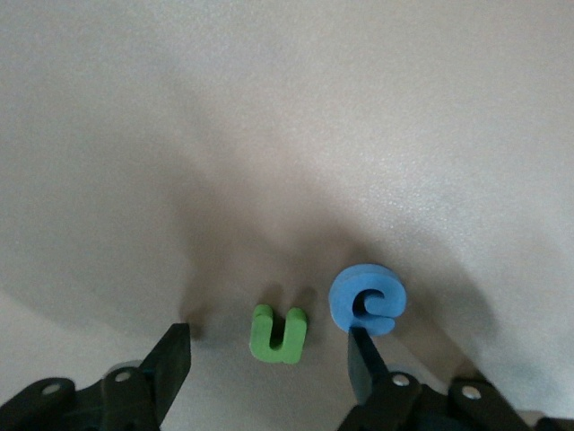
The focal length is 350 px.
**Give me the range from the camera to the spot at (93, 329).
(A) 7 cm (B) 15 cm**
(B) 15 cm

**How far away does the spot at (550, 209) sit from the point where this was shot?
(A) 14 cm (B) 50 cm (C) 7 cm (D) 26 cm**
(A) 14 cm

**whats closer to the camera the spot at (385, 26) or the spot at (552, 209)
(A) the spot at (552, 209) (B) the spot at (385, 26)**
(B) the spot at (385, 26)

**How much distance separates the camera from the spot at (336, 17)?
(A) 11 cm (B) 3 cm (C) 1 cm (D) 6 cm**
(A) 11 cm

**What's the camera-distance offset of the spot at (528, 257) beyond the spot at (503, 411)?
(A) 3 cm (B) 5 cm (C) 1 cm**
(B) 5 cm

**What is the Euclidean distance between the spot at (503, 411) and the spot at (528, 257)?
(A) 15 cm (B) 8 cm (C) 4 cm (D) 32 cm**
(B) 8 cm

